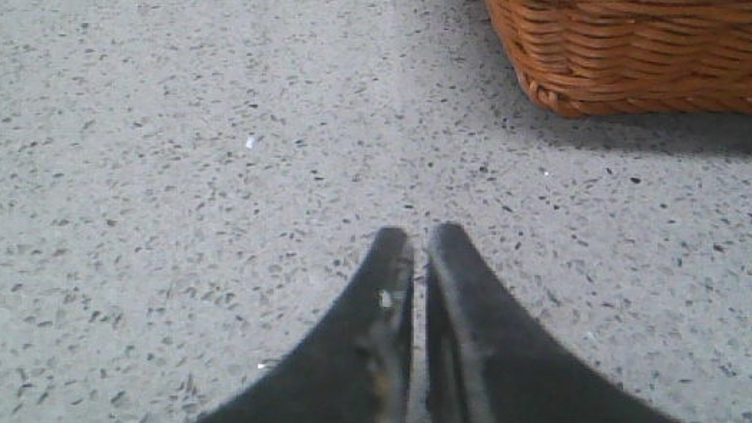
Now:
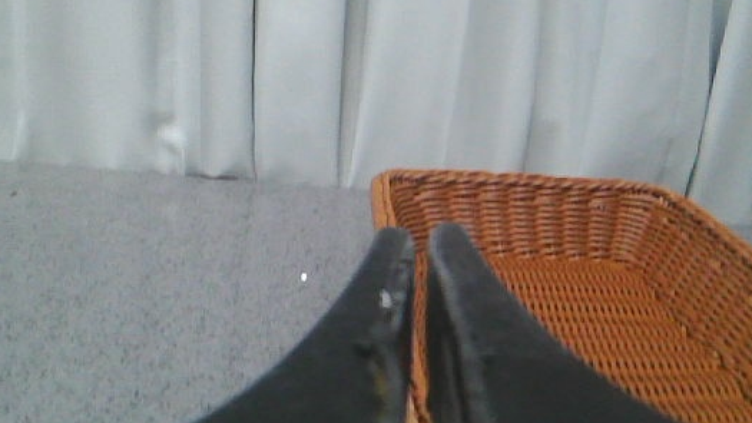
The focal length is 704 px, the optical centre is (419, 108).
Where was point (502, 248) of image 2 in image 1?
out of view
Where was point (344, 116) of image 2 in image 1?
out of view
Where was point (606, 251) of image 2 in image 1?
out of view
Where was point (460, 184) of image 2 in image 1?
out of view
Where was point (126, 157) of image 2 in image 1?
out of view
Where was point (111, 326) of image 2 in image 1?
out of view
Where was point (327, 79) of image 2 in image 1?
out of view
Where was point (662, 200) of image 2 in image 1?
out of view
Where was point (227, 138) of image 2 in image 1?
out of view
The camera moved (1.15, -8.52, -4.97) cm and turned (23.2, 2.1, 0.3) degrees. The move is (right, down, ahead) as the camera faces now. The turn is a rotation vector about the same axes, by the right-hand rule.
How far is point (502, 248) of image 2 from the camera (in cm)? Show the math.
In image 1: out of view, so can't triangulate
Depth by eye ≈ 53.7 cm
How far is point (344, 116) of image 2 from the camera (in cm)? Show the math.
In image 1: out of view, so can't triangulate
Depth by eye ≈ 68.0 cm
